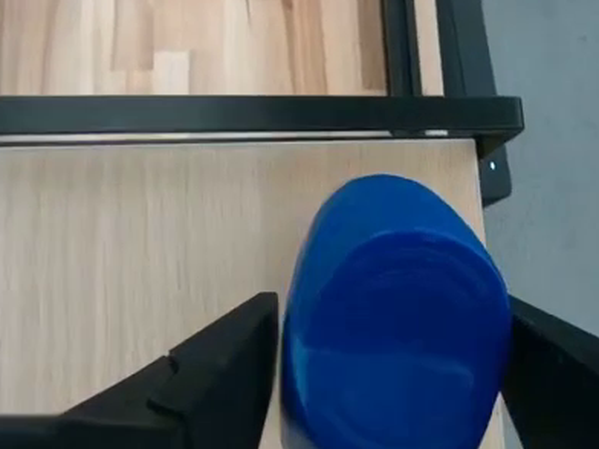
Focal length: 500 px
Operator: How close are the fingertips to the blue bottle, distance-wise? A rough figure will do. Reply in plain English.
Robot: 24 mm, roughly.
